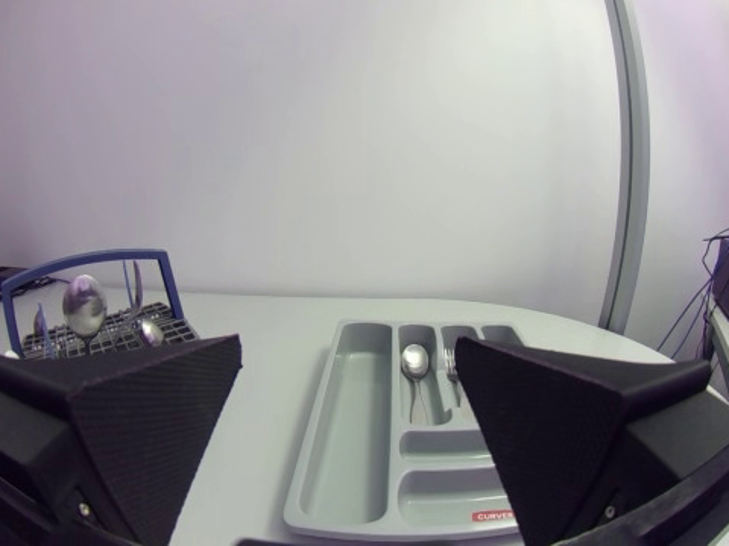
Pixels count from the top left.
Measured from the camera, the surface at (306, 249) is 0.794 meters away.
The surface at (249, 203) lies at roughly 0.761 meters from the camera.
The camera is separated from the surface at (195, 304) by 0.732 meters.
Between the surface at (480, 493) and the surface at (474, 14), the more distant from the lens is the surface at (474, 14).
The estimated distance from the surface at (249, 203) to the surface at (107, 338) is 0.519 meters.
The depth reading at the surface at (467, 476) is 0.266 meters.
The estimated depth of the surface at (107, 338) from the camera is 0.299 meters.
